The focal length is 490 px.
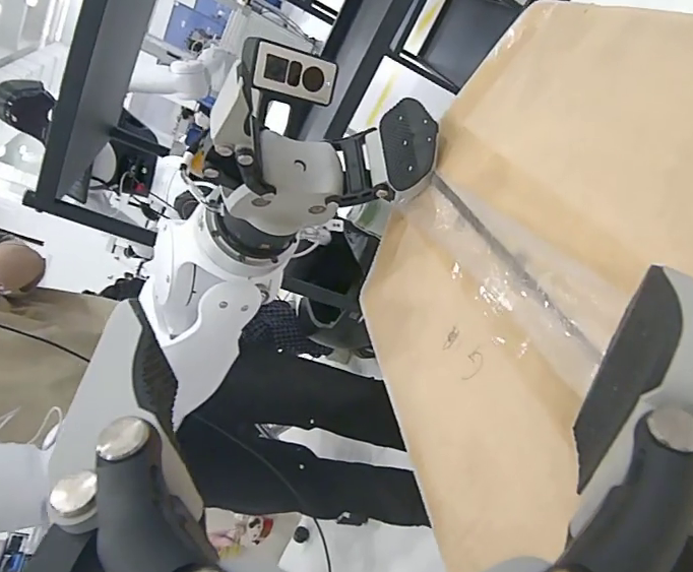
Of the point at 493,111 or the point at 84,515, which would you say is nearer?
the point at 84,515

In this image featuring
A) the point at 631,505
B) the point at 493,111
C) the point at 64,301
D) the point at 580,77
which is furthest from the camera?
the point at 64,301

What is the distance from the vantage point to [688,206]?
0.502ft

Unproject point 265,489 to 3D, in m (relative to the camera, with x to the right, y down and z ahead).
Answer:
(-0.146, 0.370, 0.944)

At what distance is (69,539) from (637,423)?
88mm

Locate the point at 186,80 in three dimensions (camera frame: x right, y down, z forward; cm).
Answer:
(-43.2, -53.8, 132.2)

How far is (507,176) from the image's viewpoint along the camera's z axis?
0.817 ft

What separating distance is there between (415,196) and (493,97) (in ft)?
0.262

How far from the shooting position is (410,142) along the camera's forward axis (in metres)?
0.292

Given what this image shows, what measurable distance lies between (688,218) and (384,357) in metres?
0.204

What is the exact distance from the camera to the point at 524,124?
25.0cm

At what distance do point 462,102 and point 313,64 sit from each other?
0.364 ft

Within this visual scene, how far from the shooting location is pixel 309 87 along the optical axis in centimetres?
34.6

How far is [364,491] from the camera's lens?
103.7 cm

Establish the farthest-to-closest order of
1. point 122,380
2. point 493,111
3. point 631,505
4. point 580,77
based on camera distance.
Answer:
point 493,111 > point 580,77 > point 122,380 > point 631,505

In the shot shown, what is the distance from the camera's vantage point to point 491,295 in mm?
237

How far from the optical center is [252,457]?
94.0cm

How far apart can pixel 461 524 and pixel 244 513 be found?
0.836 m

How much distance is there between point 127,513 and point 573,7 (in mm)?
295

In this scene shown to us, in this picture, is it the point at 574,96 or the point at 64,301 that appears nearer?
the point at 574,96

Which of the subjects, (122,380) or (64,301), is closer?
(122,380)

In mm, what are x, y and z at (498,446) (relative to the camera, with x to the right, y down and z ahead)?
(63, 69, 207)

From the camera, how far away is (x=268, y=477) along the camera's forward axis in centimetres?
94.9
